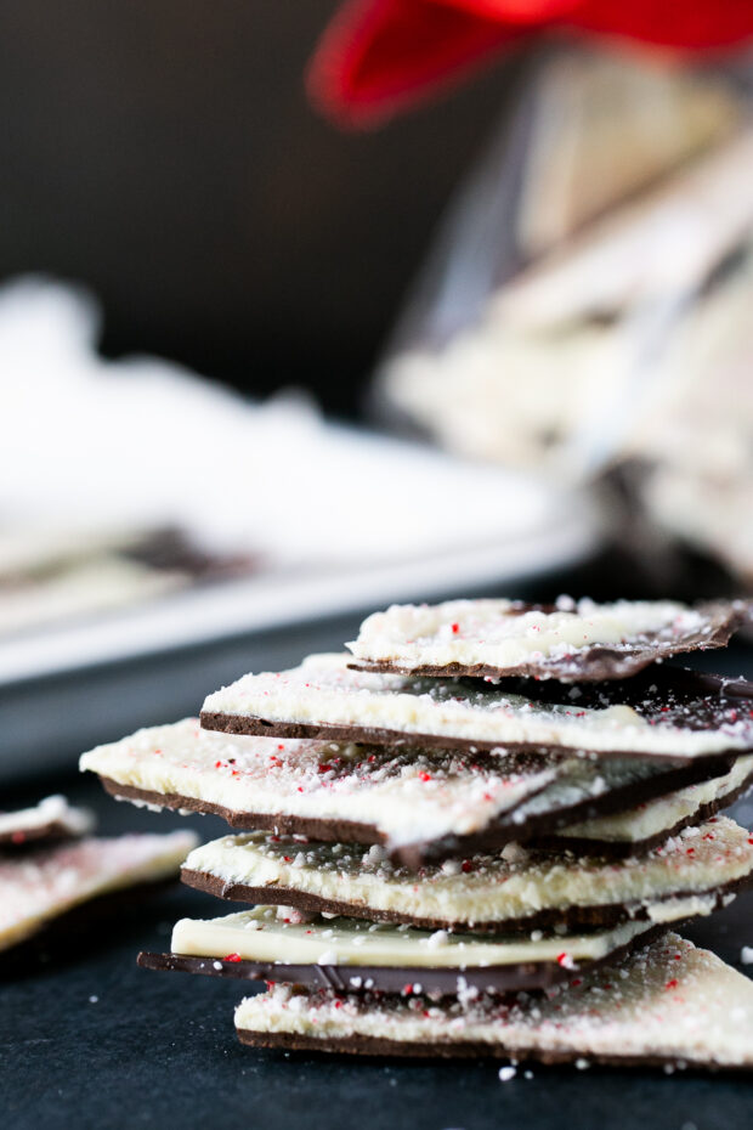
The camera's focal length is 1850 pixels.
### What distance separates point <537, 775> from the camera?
Roughly 0.249m.

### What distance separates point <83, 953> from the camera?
Roughly 0.320m.

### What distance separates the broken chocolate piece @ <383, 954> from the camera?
Roughly 0.260m.

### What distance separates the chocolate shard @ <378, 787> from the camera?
Roughly 0.256m.

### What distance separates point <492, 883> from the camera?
Roughly 0.259m.

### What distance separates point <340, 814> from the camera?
Roughly 0.253m.

